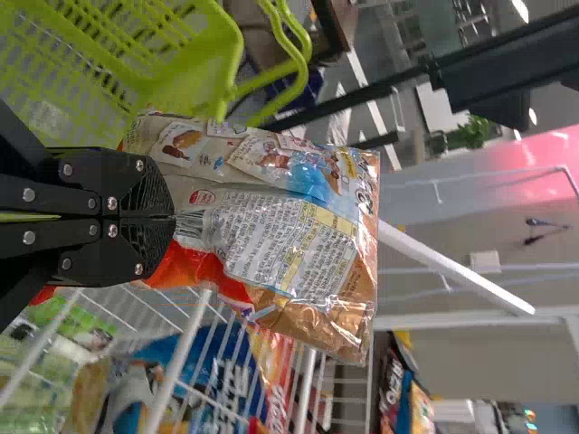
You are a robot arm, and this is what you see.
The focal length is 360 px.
Operator: How far back from the lens is pixel <547, 348>? Use feet. Tell me briefly.
Robot: 4.8 ft from the camera.
Operator: What's the range from the camera to pixel <249, 365>? Use feet. Tell me briefly.
Robot: Roughly 1.6 ft from the viewpoint.
Operator: i need the depth for pixel <519, 244>
Use feet. Tell me briefly.
Robot: Roughly 5.4 ft from the viewpoint.
Operator: what is distance between pixel <547, 348> and pixel <494, 221>
Use feet. Answer in a sentence.
Robot: They're about 2.1 ft apart.
Operator: What's the depth of pixel <428, 68> in this frame? Use feet. Tell me briefly.
Robot: Looks like 5.4 ft.
Operator: I'm checking: pixel <217, 331> further than 0.84 ft from the camera? True or false?
Robot: true
Operator: Say the depth of pixel <494, 221>. Use feet. Answer in a sentence.
Robot: I'd estimate 6.0 ft.
